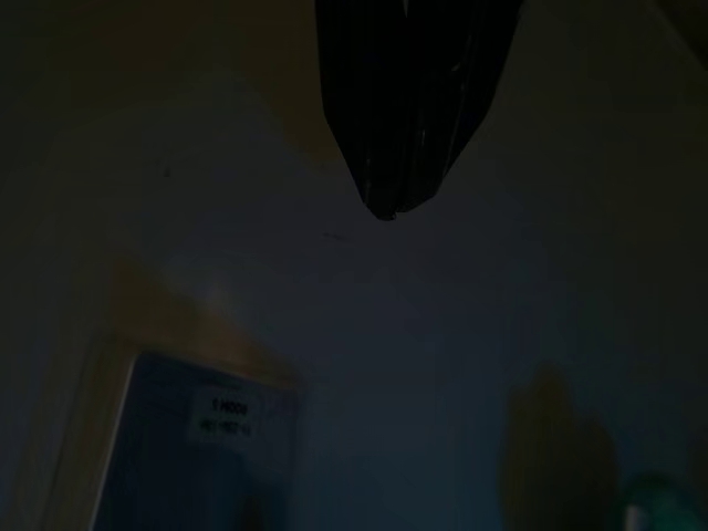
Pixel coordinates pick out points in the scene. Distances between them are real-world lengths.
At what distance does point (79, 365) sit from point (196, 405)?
27mm

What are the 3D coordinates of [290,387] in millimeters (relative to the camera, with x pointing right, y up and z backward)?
(-17, -31, -118)

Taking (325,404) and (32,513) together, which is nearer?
(32,513)

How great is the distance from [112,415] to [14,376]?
2.0 centimetres

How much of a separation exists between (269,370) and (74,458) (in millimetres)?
46

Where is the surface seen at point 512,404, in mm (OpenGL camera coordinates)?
(62, -51, -170)

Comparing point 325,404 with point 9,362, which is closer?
point 9,362

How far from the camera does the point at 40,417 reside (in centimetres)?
8.7

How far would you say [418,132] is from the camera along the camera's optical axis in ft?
0.256

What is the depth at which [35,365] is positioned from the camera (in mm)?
89

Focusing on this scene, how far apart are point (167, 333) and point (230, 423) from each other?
0.027 metres

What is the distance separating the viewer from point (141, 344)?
0.331 ft

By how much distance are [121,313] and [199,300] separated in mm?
18

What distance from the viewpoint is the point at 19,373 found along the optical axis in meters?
0.087

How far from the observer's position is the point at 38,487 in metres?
0.084

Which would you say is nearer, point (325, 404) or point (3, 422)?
point (3, 422)

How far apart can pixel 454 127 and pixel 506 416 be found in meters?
0.126

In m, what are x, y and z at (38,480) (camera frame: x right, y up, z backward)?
(-0.061, -0.040, -0.084)

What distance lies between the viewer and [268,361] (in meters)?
0.118

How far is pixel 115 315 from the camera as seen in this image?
10.0cm

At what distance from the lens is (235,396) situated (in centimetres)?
10.0
